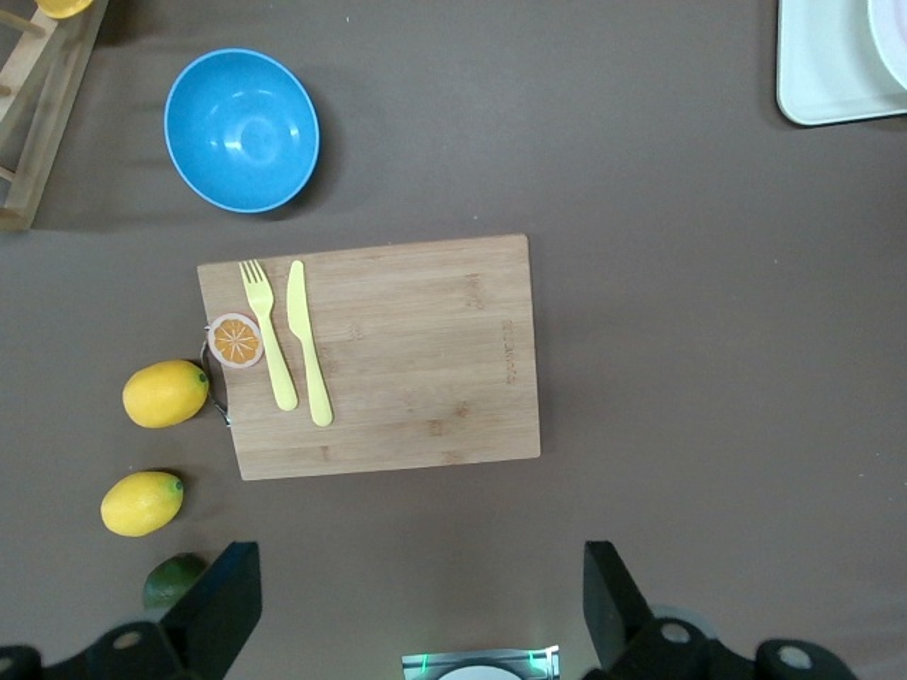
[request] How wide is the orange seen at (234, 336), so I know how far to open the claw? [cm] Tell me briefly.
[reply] 5 centimeters or so.
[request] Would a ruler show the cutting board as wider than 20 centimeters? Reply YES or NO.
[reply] YES
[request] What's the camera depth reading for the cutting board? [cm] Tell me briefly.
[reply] That's 56 centimeters.
